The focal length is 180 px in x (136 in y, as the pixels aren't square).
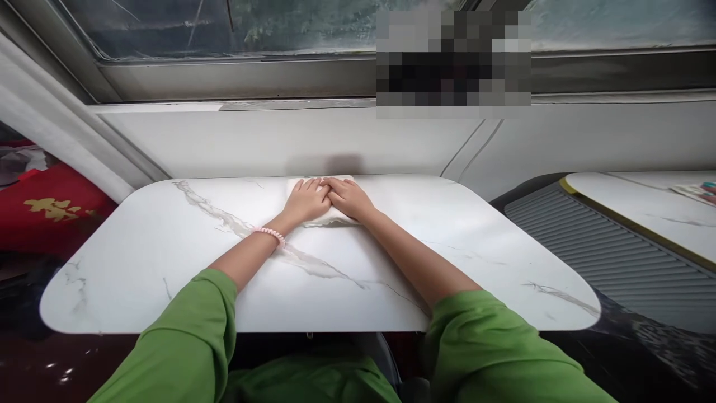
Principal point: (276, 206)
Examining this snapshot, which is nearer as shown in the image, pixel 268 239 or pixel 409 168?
pixel 268 239

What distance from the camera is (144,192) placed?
1.456 feet

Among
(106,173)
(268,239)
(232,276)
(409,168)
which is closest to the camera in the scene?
(232,276)

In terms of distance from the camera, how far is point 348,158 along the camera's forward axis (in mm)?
462

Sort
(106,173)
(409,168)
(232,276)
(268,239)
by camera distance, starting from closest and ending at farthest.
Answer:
(232,276) < (268,239) < (106,173) < (409,168)

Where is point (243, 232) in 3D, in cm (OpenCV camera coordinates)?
(-6.3, 6.7, 34.6)

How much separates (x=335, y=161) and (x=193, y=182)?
37.6cm

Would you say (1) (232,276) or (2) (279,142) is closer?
(1) (232,276)

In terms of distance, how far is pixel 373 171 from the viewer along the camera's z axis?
1.591 feet

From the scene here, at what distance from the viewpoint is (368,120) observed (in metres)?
0.433

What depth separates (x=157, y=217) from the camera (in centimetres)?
38.1

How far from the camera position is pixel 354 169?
1.566 feet

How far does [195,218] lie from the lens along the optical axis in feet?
1.229

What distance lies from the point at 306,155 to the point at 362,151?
5.82 inches

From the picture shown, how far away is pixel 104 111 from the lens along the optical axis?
0.368 metres

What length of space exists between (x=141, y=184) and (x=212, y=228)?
0.291m

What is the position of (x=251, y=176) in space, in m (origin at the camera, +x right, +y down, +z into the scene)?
(-0.066, -0.105, 0.477)

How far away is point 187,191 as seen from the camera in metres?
0.442

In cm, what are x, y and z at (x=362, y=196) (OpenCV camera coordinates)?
(16.9, -2.3, 34.9)

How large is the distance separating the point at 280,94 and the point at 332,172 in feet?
0.885

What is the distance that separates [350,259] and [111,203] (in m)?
0.525

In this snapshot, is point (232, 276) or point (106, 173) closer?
point (232, 276)

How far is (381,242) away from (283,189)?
24.2cm
